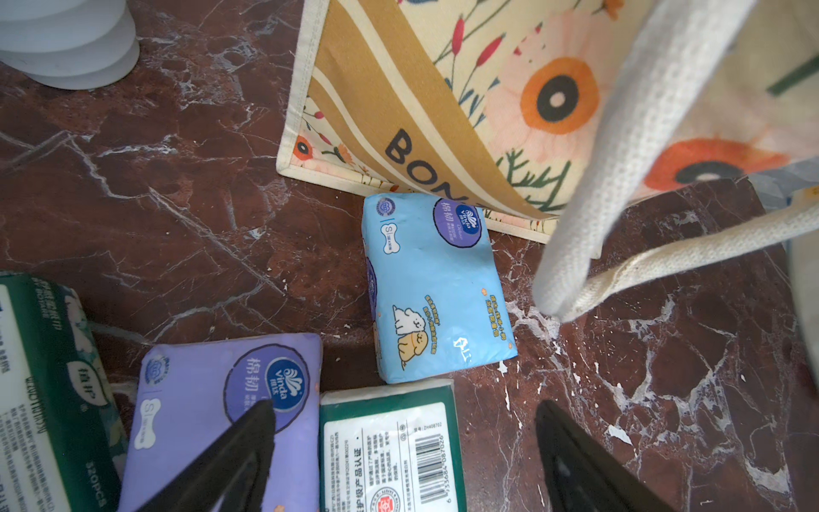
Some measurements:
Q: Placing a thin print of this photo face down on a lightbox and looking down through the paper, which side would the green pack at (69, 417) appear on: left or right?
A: right
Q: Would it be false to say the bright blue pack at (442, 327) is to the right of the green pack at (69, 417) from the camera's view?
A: no
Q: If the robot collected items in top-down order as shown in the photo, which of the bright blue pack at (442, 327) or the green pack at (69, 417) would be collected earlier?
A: the bright blue pack
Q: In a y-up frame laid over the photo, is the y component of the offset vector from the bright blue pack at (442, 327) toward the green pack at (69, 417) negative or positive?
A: negative
